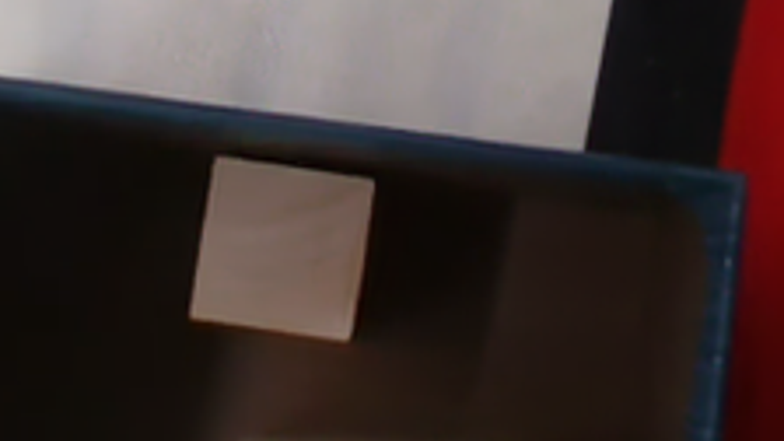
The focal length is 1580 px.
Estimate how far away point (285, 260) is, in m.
0.285
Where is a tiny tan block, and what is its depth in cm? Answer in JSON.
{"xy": [288, 215], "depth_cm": 28.5}
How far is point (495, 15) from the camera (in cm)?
32.3
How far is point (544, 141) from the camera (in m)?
0.320
